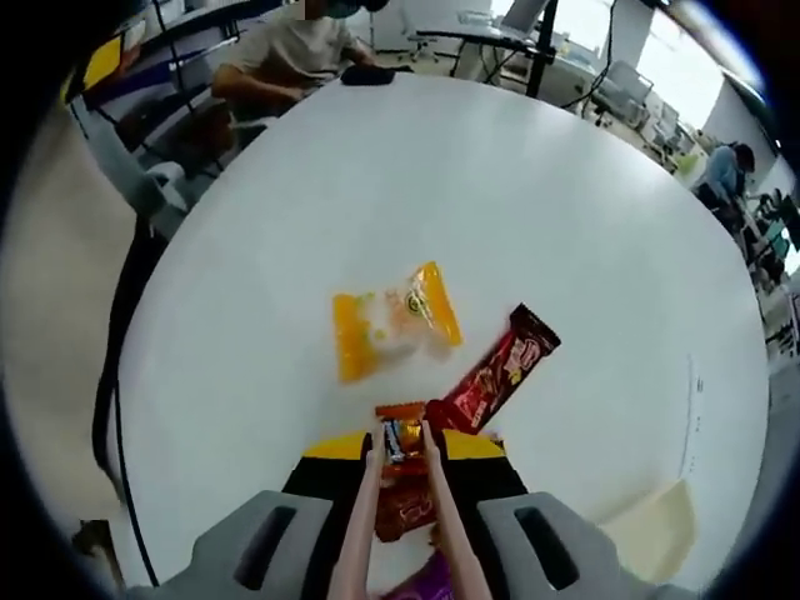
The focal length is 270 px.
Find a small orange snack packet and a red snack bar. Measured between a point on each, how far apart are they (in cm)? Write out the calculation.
Small orange snack packet: pixel (381, 328), depth ≈ 14.1 cm
Red snack bar: pixel (529, 340), depth ≈ 14.4 cm
Gap in the image plane ≈ 8.7 cm
Depth gap = 14.4 − 14.1 = 0.3 cm
Distance = √(gap in the image plane² + depth gap²) = √(8.7² + 0.3²) = 8.7 cm
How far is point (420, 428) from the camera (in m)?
0.12
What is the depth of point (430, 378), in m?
0.15
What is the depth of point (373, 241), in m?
0.19
